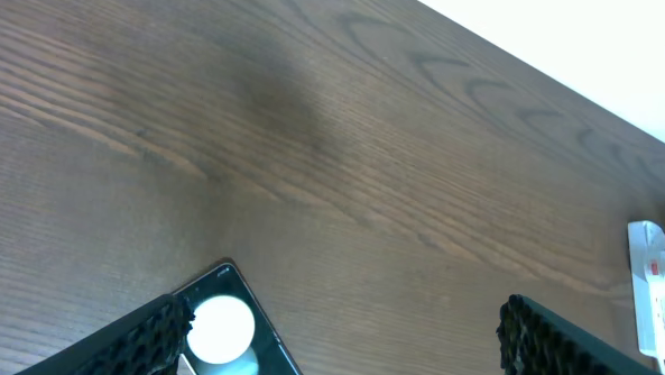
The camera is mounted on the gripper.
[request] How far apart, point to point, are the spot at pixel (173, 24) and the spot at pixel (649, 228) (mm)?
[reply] roughly 739 mm
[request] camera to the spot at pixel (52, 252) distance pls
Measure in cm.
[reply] roughly 29.4 cm
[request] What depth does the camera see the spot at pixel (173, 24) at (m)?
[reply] roughly 0.378 m
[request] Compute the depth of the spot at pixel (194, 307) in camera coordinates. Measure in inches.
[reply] roughly 12.5 in
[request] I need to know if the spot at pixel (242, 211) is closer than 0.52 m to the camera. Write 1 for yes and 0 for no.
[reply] 1
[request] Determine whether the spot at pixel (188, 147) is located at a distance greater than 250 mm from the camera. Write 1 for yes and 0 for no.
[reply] 1
